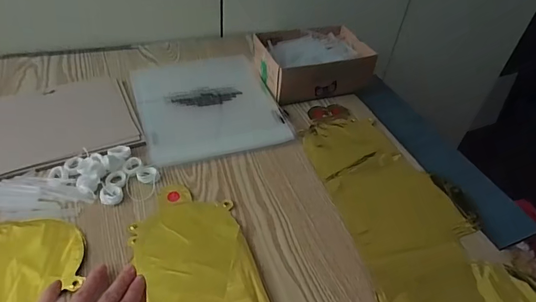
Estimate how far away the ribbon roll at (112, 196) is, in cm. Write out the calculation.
Edge pixels: (99, 195), (123, 195)
Physical span ≈ 3.0 cm
Span in the image = 123 - 99 = 24 px
Focal length ≈ 380 px
Distance = focal length * physical span / span in the image = 380 * 3.0 / 24 = 47.5 cm
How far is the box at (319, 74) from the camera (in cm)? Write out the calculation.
Edge pixels: (257, 69), (377, 55)
Physical span ≈ 21.6 cm
Span in the image = sqrt((377 - 257)^2 + (69 - 55)^2) = 121 px
Distance = focal length * physical span / span in the image = 380 * 21.6 / 121 = 67.8 cm
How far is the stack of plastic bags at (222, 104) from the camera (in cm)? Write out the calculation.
Edge pixels: (140, 121), (271, 95)
Physical span ≈ 21.4 cm
Span in the image = sqrt((271 - 140)^2 + (121 - 95)^2) = 134 px
Distance = focal length * physical span / span in the image = 380 * 21.4 / 134 = 60.7 cm
